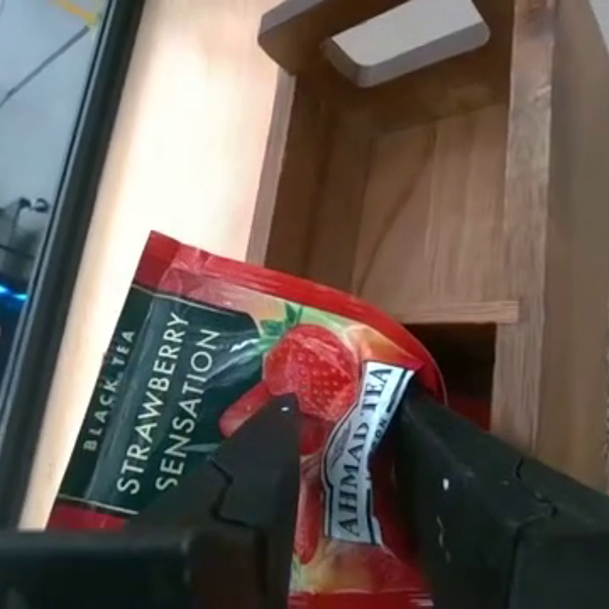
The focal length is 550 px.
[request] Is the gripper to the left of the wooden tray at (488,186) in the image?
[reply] yes
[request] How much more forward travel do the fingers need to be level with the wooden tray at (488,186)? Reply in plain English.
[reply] The remaining forward travel before the fingers are even with the wooden tray at (488,186) is 0.058 m.
